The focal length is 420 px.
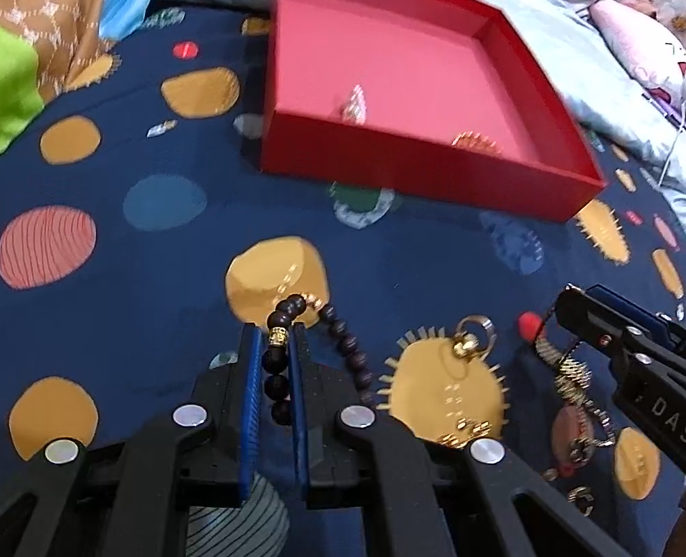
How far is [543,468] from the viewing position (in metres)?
0.176

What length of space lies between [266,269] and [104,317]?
74 mm

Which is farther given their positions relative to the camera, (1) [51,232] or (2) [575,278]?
(2) [575,278]

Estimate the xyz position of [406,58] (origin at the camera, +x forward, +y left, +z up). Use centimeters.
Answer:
(32.9, -6.2, 18.9)

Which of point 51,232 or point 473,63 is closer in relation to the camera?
point 51,232

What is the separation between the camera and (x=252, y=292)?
0.585ft

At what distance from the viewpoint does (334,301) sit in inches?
7.49

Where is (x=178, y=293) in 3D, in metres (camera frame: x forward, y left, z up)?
(0.165, 0.068, -0.007)

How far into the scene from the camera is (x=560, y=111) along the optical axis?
11.83 inches

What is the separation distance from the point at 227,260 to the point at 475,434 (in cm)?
13.9

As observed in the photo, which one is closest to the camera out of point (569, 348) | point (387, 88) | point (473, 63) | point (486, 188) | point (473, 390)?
point (473, 390)

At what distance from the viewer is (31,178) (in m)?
0.169

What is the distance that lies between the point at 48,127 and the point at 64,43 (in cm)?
8.5

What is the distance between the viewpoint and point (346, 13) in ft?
1.102

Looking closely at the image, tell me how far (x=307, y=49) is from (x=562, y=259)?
9.74 inches

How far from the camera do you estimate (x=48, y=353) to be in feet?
0.425

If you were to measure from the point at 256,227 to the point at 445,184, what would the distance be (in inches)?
4.60

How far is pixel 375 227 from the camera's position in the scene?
0.733ft

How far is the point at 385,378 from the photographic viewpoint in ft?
0.582

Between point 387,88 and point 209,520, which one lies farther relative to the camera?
point 387,88

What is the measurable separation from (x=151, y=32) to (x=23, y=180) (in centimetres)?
20.4

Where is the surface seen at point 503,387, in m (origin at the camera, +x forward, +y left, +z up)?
(0.196, -0.082, -0.056)

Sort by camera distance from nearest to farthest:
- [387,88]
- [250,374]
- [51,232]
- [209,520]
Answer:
[250,374] → [209,520] → [51,232] → [387,88]
